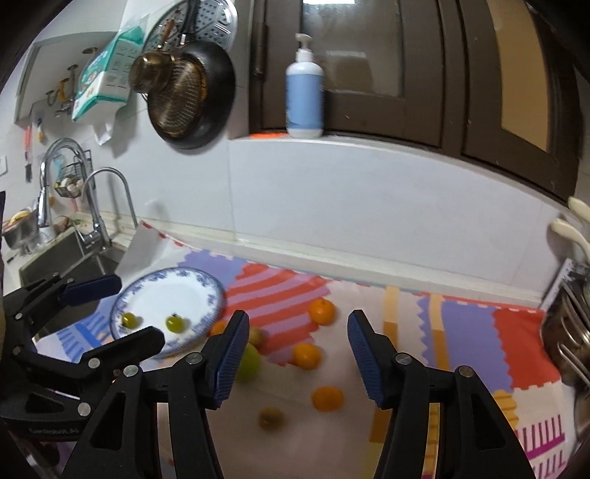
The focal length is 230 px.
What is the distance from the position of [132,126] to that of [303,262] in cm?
55.0

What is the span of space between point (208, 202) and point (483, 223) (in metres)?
0.523

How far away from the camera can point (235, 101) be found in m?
0.331

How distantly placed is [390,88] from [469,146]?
0.174 m

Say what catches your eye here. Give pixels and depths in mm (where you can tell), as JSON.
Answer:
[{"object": "soap bottle", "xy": [304, 92], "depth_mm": 285}, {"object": "steel sink", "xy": [70, 258]}, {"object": "blue-rimmed white plate", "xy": [207, 291], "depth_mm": 373}, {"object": "apple", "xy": [249, 363], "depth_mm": 233}, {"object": "pan", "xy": [184, 100], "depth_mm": 288}]

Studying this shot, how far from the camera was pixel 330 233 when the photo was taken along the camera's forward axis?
1.280 ft

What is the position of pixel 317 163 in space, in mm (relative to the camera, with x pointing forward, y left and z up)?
(334, -30, 141)

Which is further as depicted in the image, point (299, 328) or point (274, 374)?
point (299, 328)

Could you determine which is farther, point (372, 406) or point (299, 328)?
point (299, 328)

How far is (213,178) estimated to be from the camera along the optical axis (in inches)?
15.99

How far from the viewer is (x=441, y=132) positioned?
0.293 metres

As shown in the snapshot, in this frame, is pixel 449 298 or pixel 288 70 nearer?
pixel 288 70

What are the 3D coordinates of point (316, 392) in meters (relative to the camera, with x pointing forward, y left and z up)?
(0.218, -0.020, -0.155)

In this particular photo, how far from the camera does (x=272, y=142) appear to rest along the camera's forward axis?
1.105 feet

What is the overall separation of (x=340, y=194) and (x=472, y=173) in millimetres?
221

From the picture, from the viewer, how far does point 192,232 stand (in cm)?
49.1

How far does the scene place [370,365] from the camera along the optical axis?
0.080 meters

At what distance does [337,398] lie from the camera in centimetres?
20.8
